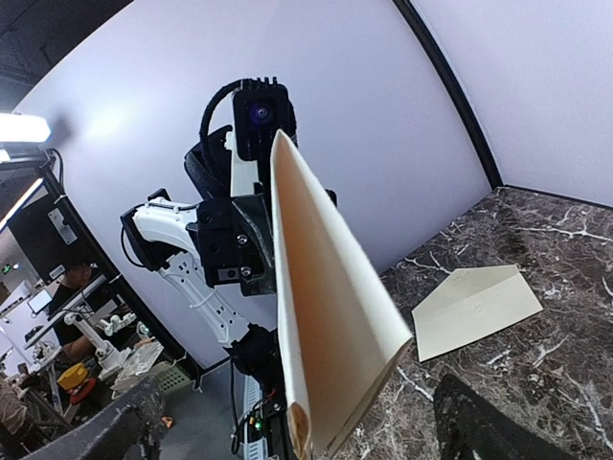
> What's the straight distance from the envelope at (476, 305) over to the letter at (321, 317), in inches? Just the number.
21.2
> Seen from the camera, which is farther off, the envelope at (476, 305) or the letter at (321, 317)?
envelope
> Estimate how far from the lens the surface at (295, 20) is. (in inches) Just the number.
26.9
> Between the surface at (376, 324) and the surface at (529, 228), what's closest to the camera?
surface at (376, 324)
